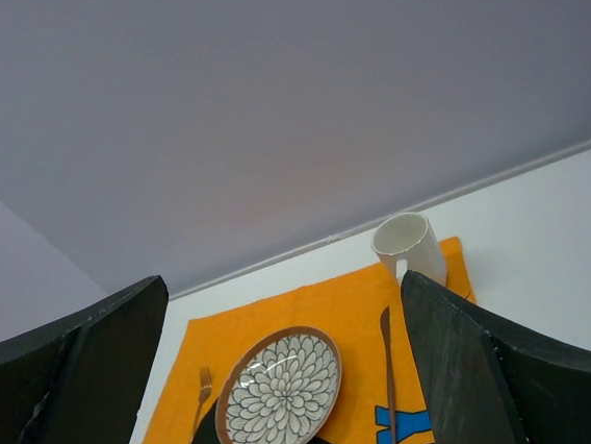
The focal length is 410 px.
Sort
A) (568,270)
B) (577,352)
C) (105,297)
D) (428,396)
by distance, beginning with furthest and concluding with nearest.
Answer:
(105,297) → (568,270) → (428,396) → (577,352)

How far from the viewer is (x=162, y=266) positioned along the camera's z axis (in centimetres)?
100.0

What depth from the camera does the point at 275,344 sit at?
25.54 inches

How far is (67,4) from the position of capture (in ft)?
2.14

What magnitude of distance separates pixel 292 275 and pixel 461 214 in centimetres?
33.3

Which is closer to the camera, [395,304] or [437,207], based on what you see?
[395,304]

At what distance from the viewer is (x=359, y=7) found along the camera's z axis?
1.975ft

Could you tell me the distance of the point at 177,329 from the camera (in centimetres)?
89.0

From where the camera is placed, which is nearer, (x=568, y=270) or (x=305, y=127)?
(x=568, y=270)

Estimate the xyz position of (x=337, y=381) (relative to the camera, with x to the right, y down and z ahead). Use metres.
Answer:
(0.055, 0.207, 0.527)

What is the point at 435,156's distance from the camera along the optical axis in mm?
726

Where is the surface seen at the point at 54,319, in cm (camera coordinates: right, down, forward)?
(-55.4, 22.4, 93.6)

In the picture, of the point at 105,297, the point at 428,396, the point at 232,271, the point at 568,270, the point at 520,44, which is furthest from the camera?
the point at 105,297

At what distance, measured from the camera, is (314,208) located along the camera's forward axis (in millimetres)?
831

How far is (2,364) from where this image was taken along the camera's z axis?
0.232 ft

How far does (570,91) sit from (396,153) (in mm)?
276

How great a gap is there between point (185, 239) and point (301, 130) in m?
0.38

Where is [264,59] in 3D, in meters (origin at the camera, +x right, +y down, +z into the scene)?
(-0.049, -0.261, 0.667)

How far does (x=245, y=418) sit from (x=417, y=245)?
34.7 cm

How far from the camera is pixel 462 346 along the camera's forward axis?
0.10 metres

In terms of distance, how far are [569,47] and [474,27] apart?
0.459ft

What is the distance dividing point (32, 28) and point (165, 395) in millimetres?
666

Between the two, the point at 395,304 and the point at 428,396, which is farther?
the point at 395,304
